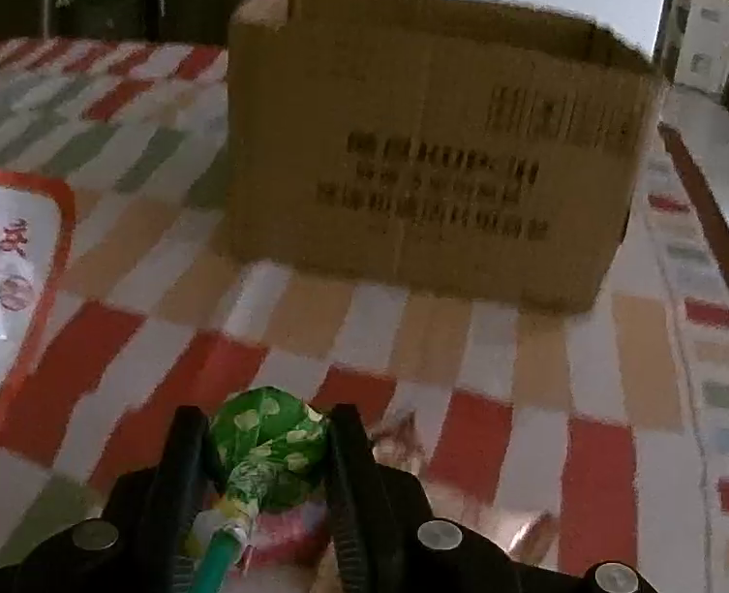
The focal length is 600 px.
Measured from the camera, is the point at [726, 214] farther than the point at [564, 326]?
[a] Yes [b] No
a
As seen in the photo, which lies farther from the camera: the point at [456, 214] or the point at [460, 544]?
[a] the point at [456, 214] [b] the point at [460, 544]
a
If I'm looking through this camera, how far away is the point at [369, 490]?
[a] 45 millimeters [b] 92 millimeters [c] 64 millimeters [d] 32 millimeters
b
What depth does the camera see the point at [472, 383] at?
[a] 675 millimeters [b] 149 millimeters [c] 317 millimeters
c
How far into the scene is the point at [387, 379], counting from the camera?
[a] 188 millimeters [b] 873 millimeters [c] 314 millimeters [d] 523 millimeters
c
Estimate the distance that separates the point at [387, 379] and the point at [369, 490].
[a] 366 millimeters [b] 223 millimeters
b
Let me check the distance from the point at [726, 214] to the point at [564, 326].
[a] 1070 millimeters [b] 4122 millimeters [c] 2100 millimeters [d] 8092 millimeters
c
